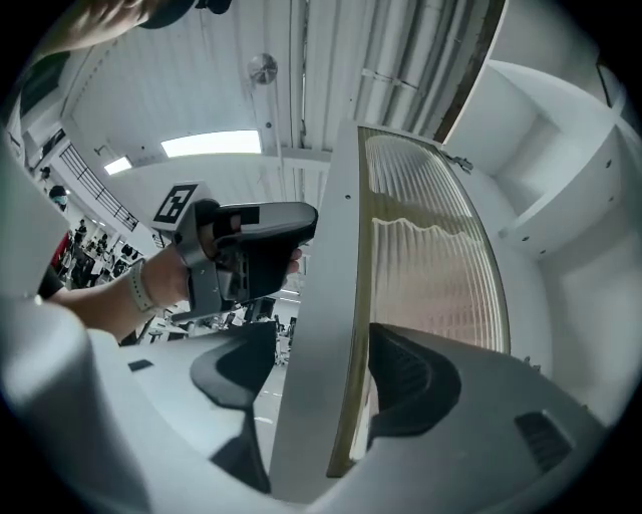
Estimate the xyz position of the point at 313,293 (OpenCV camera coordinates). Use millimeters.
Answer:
(-6, 30, 110)

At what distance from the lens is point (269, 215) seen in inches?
5.84

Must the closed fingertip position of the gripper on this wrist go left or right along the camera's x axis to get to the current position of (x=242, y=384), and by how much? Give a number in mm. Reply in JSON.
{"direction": "left", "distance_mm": 30}

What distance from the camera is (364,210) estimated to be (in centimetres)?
17.6

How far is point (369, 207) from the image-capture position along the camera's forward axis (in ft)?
0.589

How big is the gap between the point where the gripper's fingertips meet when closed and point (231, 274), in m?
0.094

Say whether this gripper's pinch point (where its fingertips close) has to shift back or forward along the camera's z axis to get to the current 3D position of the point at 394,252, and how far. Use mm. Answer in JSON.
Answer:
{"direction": "forward", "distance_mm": 48}

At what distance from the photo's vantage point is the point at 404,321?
113 millimetres

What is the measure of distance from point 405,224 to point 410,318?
0.113 metres

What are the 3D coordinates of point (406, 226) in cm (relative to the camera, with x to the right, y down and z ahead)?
(10.5, -3.3, 17.2)

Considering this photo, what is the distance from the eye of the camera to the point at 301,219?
0.512ft

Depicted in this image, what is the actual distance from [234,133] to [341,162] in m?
1.263

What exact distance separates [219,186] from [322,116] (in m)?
1.772

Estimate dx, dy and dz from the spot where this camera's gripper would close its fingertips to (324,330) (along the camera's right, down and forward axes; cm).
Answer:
(0.9, 0.1, -0.7)

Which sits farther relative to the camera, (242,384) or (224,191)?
(224,191)

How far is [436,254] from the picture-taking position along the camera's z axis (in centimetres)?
15.6

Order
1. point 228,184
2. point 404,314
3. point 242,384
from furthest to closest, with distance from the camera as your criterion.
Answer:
point 228,184 → point 404,314 → point 242,384

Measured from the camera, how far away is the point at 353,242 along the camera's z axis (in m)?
0.147

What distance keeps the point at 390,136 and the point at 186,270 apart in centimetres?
46.2

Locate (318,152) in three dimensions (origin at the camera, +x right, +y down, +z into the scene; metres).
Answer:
(-0.025, -0.975, 1.308)

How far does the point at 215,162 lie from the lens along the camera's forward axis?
1.539 meters

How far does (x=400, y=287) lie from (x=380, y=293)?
0.022 meters

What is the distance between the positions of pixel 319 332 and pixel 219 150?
1.617m

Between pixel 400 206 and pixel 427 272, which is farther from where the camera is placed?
pixel 400 206

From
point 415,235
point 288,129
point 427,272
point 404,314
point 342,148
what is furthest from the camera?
point 288,129

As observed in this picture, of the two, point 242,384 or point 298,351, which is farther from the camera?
point 298,351

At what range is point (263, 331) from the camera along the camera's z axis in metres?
0.077
